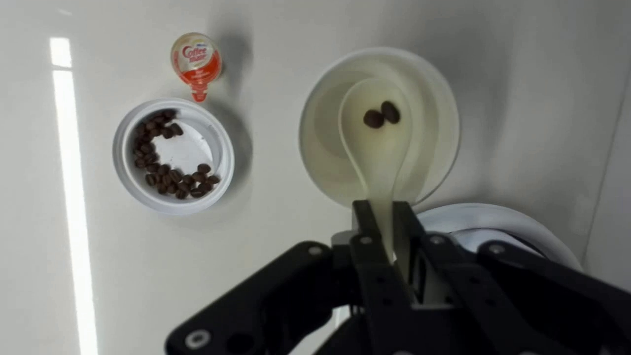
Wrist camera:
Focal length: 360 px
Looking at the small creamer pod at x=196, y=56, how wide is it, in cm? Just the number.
3.4
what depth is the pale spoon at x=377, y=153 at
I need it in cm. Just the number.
18.3
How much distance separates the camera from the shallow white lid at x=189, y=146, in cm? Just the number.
29.8
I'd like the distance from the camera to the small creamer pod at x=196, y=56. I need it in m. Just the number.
0.256
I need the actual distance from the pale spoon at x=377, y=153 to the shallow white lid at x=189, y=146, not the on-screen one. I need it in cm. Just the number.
17.8
